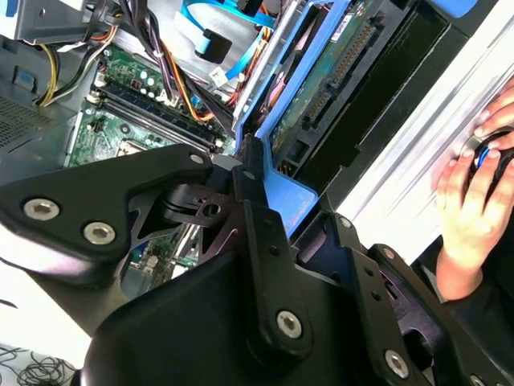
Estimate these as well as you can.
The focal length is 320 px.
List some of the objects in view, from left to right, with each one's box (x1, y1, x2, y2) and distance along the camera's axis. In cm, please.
black cable: [53, 44, 102, 98], 33.3 cm
green motherboard: [68, 102, 175, 166], 38.3 cm
black cable: [82, 0, 107, 43], 26.8 cm
green motherboard: [95, 46, 235, 154], 34.6 cm
black cable: [119, 0, 234, 137], 27.1 cm
green motherboard: [271, 0, 373, 154], 13.5 cm

